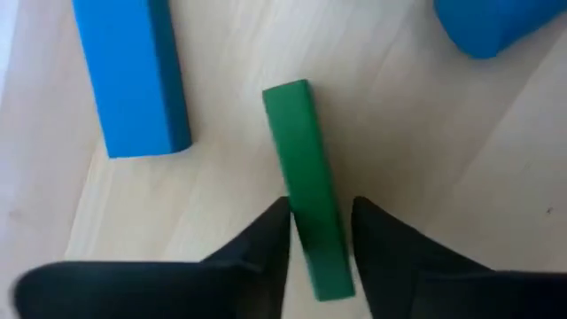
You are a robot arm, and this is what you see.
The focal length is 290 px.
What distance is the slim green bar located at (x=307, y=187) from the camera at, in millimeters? 95 millimeters
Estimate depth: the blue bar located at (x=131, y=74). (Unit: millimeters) 99 millimeters
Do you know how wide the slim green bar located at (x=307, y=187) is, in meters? 0.015 meters
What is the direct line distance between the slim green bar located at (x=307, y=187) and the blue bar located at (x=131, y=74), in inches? 2.8 inches
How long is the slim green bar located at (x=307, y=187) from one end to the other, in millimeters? 77 millimeters
